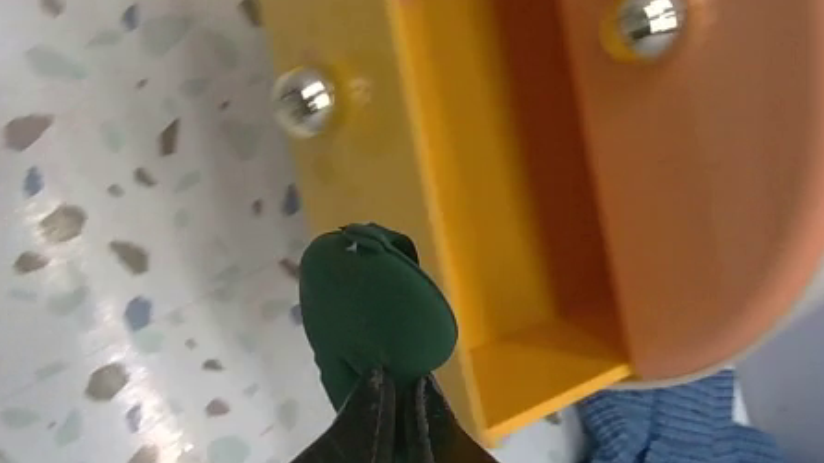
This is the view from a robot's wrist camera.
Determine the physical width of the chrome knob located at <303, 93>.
0.020 metres
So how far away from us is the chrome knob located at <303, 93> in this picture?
0.213 metres
